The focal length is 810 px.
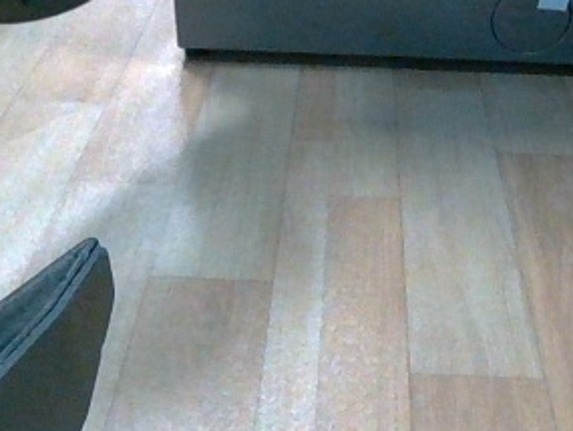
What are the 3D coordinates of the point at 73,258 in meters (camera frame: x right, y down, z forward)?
(-0.025, 0.005, 0.099)

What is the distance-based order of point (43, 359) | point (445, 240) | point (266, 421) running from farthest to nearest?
point (445, 240) → point (266, 421) → point (43, 359)

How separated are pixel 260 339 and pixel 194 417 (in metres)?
0.103

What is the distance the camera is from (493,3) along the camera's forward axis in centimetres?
105.2

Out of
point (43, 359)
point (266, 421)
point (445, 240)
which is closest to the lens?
point (43, 359)

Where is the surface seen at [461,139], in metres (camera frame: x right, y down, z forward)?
(0.230, -0.099, 1.035)

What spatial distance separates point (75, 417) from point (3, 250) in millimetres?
824

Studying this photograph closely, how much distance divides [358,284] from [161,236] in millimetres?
222

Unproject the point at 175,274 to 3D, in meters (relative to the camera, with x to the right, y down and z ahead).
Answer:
(-0.112, 0.059, 0.852)

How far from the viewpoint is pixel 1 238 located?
0.890 metres

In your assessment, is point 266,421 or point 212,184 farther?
point 212,184

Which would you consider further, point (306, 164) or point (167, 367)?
point (306, 164)

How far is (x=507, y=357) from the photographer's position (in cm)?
76.8

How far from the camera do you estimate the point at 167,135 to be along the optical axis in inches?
40.83

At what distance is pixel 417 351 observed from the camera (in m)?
0.776

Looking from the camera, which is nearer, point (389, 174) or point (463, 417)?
point (463, 417)

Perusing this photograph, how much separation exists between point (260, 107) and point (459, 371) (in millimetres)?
481

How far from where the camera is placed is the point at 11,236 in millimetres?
893

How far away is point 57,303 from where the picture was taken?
0.091 metres

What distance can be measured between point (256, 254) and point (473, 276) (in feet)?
0.763

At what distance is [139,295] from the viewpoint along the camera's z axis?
2.723 ft

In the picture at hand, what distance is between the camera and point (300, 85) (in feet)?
3.691

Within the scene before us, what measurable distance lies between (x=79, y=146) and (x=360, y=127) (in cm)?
35.7
